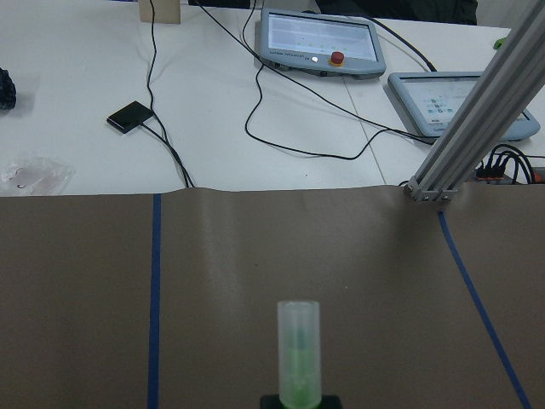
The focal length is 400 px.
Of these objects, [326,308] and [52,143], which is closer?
[326,308]

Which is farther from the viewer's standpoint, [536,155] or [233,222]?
[536,155]

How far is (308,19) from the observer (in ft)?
3.291

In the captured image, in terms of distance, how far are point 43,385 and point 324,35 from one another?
0.907 m

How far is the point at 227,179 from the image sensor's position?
2.295 feet

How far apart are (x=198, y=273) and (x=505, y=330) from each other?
15.12 inches

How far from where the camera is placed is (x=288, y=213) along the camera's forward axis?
543mm

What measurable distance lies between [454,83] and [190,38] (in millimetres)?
632

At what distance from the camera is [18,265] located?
1.459 feet

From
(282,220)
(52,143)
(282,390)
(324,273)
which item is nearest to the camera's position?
(282,390)

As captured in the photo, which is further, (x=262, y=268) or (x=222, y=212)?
(x=222, y=212)

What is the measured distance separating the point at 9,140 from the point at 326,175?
55.9 centimetres

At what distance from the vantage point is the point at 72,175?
65.2 centimetres

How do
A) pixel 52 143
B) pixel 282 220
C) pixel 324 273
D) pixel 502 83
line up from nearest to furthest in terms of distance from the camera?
pixel 502 83
pixel 324 273
pixel 282 220
pixel 52 143

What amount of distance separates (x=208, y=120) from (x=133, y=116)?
14.0 cm

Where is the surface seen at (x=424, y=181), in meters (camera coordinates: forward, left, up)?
(0.556, -0.214, 0.034)

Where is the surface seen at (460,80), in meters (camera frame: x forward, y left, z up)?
(0.945, -0.449, 0.301)

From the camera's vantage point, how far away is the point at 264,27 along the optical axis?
3.132ft

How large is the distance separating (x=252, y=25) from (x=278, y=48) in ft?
0.472

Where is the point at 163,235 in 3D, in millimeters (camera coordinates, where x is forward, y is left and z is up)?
(494, 136, -37)

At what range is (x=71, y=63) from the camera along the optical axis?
0.816 m

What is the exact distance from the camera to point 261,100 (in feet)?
2.751

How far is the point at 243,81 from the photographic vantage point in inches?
34.14
